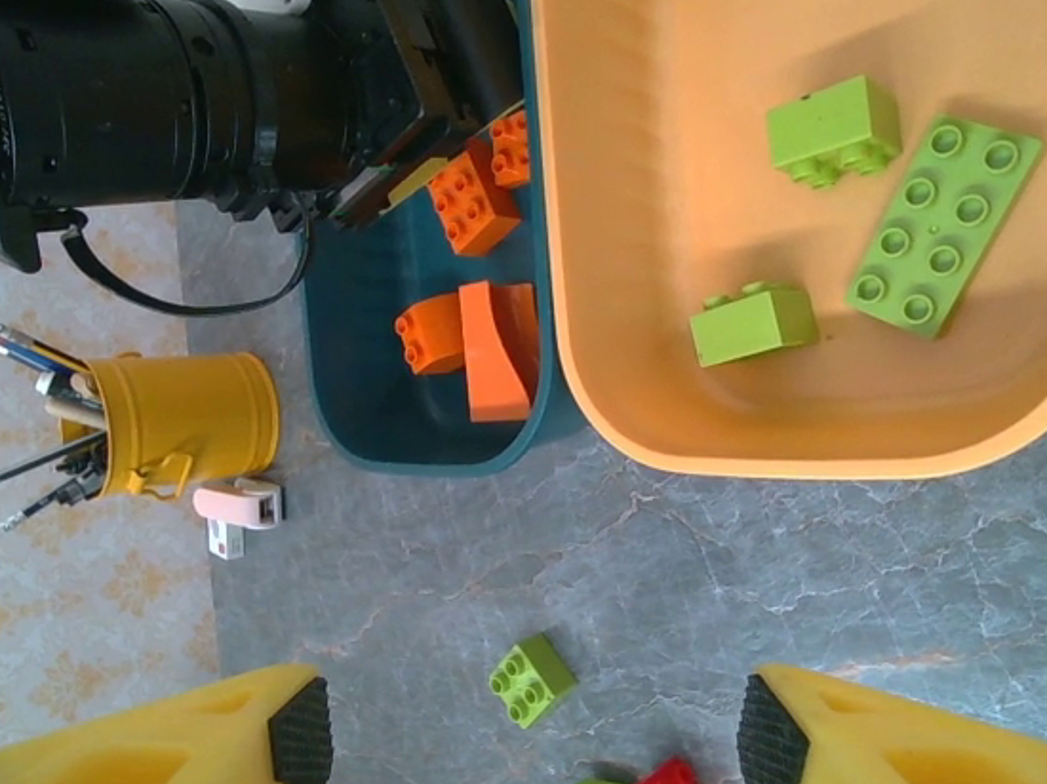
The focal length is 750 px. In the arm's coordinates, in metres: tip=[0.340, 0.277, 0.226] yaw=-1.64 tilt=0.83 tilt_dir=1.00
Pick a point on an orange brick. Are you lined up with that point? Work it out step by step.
Orange brick: pixel (478, 214)
Where the gripper would land if lowered straight down: (970, 484)
Offset right in the image ≈ -0.200 m
Offset up in the image ≈ 0.107 m
Image right, in the arm's axes = (cos(yaw), sin(yaw)) = (cos(-1.64), sin(-1.64)) = (-0.069, -0.998)
Image up, in the arm's axes = (-sin(yaw), cos(yaw)) = (0.998, -0.069)
Move = offset right · image right + offset up · image up = -0.200 · (-0.069, -0.998) + 0.107 · (0.998, -0.069) = (0.121, 0.192) m
Target = tip + move = (0.340, 0.277) + (0.121, 0.192) = (0.461, 0.469) m
Distance to move = √(0.121² + 0.192²) = 0.227 m
Lined up (within 0.02 m)? 0.227 ≥ 0.02, so no
